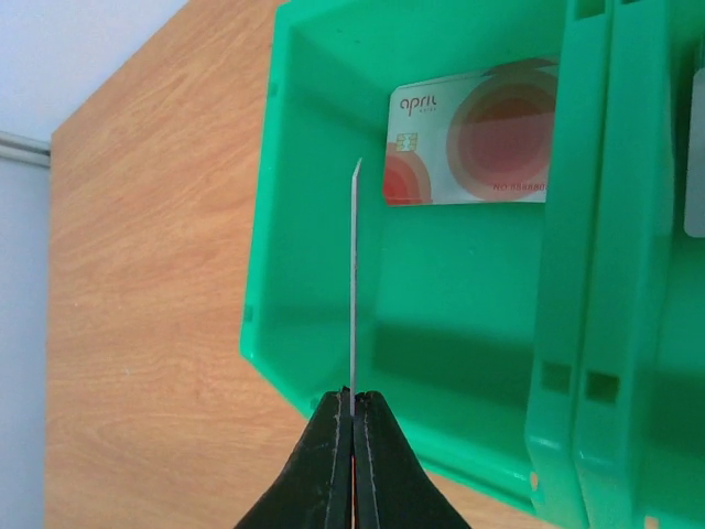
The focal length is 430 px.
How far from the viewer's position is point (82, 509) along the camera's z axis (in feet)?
1.372

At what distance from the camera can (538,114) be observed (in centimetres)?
17.1

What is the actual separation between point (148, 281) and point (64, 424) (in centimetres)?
22.4

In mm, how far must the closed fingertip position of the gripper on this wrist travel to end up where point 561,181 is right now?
73

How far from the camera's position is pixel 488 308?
7.37 inches

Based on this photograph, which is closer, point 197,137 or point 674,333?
point 674,333

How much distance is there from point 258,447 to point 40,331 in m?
0.458

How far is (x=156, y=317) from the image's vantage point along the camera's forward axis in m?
0.359

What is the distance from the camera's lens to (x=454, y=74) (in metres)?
0.193

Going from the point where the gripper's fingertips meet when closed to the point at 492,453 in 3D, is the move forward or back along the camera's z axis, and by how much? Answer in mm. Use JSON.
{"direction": "forward", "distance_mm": 46}

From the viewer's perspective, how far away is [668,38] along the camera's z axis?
3.61 inches

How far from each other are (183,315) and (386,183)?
207 millimetres

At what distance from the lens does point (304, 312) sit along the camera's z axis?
0.185 meters

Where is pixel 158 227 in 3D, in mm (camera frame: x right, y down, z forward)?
(-164, -29, 369)

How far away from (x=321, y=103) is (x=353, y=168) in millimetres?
33

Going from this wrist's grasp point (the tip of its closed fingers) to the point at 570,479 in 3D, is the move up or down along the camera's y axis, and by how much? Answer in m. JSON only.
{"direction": "down", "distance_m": 0.019}

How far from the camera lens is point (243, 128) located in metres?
0.307

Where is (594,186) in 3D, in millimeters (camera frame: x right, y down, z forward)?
(56, -17, 97)

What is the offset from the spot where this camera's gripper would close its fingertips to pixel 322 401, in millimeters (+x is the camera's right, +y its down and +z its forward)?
(-6, -6, -9)

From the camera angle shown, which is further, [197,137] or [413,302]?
[197,137]

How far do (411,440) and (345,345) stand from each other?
0.059m

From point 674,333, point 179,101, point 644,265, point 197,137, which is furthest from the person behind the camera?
point 179,101

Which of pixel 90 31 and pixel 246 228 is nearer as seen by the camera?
pixel 246 228

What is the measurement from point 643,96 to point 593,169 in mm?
17

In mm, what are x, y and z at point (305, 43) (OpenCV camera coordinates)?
(-18, -88, 173)

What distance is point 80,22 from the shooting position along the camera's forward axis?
1.269 ft

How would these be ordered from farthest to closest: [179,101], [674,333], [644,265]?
[179,101]
[674,333]
[644,265]
